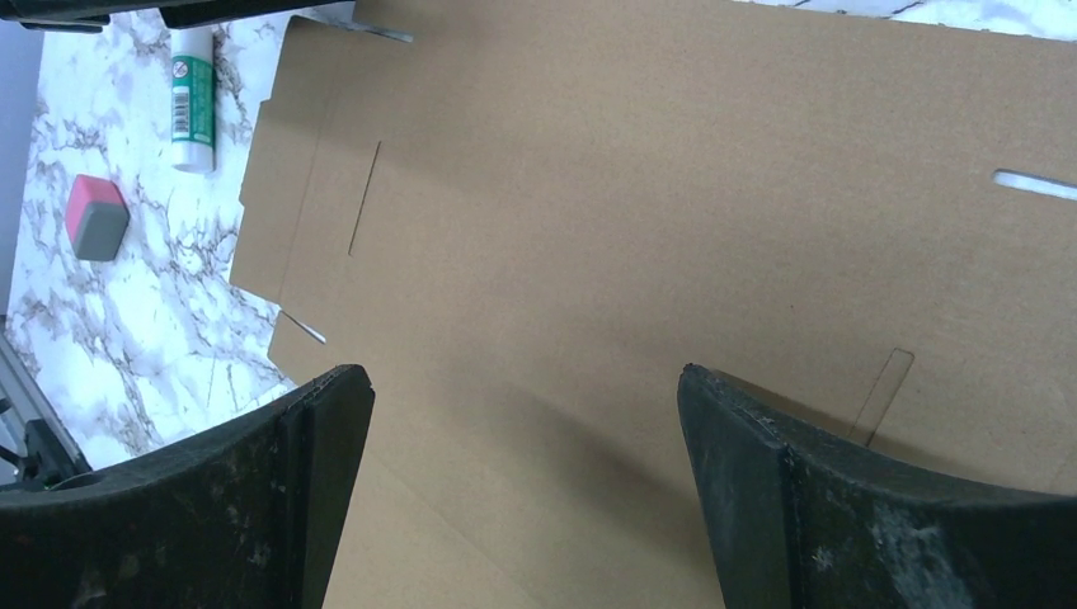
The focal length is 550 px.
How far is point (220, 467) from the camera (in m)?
0.082
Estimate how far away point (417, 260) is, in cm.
21.4
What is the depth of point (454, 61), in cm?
20.6
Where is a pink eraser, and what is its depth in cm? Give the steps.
Pixel: (99, 216)
Edge pixels: (86, 259), (105, 181)
Size in pixels = √((105 − 86)² + (259 − 181)²) = 80 px
Actual size ≈ 5.6 cm
Distance from the camera = focal length × actual size ÷ size in pixels = 550 × 5.6 ÷ 80 = 38.5 cm
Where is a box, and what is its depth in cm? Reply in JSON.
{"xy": [588, 193], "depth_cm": 17.3}
